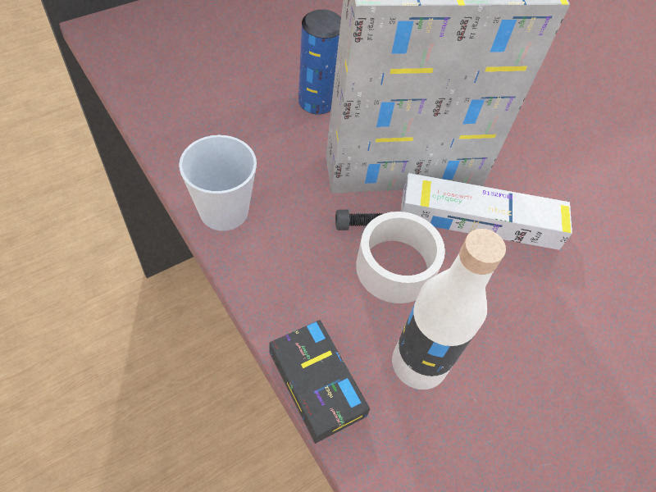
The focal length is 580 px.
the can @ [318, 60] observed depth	72.5 cm
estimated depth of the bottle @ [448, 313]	47.8 cm
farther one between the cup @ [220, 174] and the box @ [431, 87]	The cup
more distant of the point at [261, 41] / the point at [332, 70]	The point at [261, 41]
